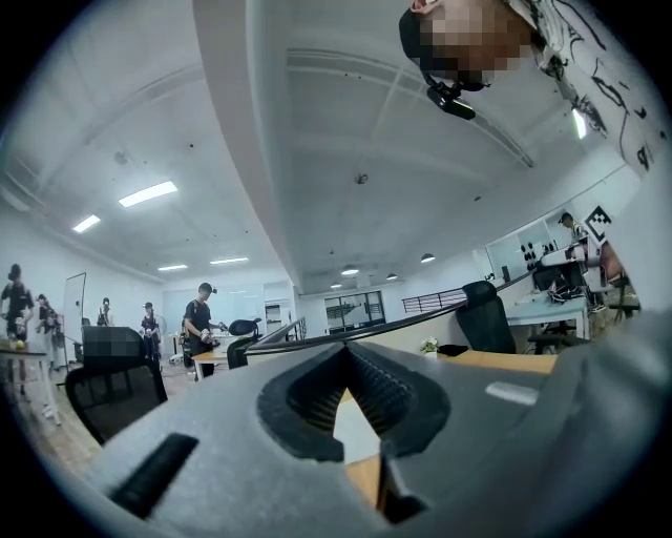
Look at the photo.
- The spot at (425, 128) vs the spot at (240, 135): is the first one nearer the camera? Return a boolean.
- false
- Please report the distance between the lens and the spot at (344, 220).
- 4.36m
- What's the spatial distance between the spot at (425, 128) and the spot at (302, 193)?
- 2.65m
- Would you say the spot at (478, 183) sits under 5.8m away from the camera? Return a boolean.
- true
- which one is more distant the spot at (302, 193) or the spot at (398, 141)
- the spot at (302, 193)
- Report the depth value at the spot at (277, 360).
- 0.08m
